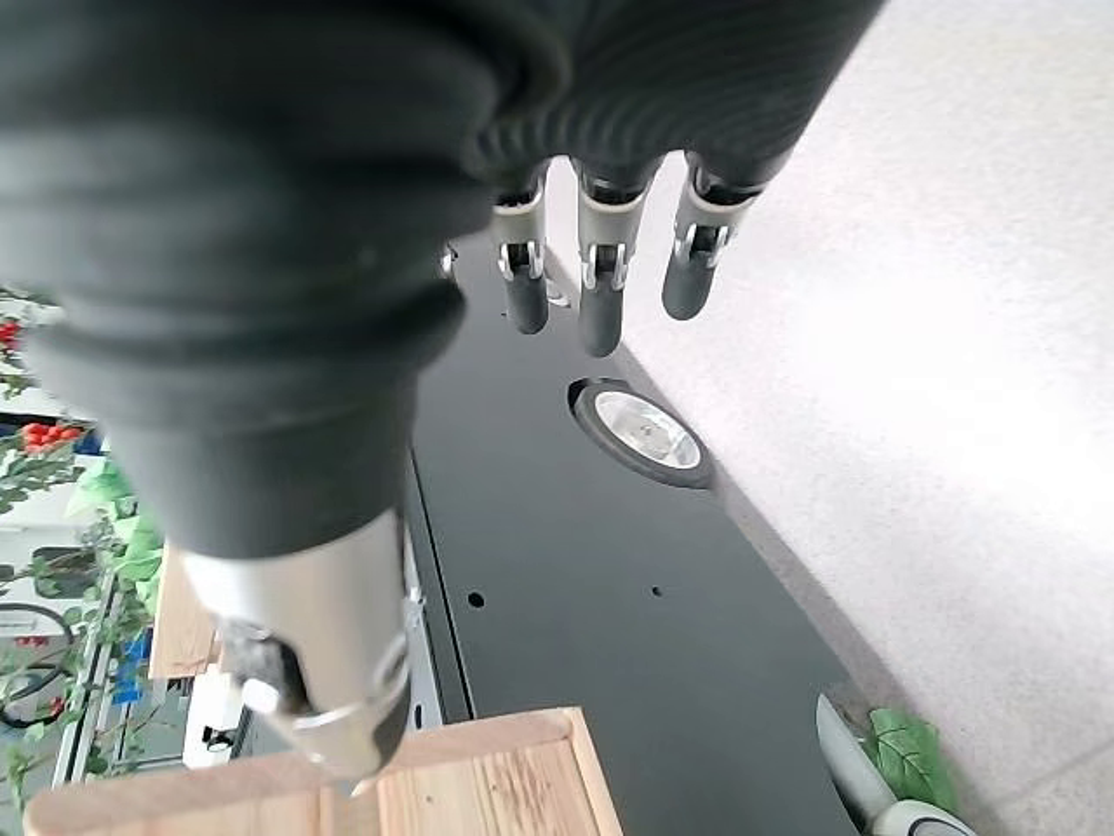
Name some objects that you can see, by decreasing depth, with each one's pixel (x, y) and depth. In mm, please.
- green leafy plant: [902, 746]; 457 mm
- dark gray metal cabinet: [554, 572]; 385 mm
- wooden board: [528, 774]; 147 mm

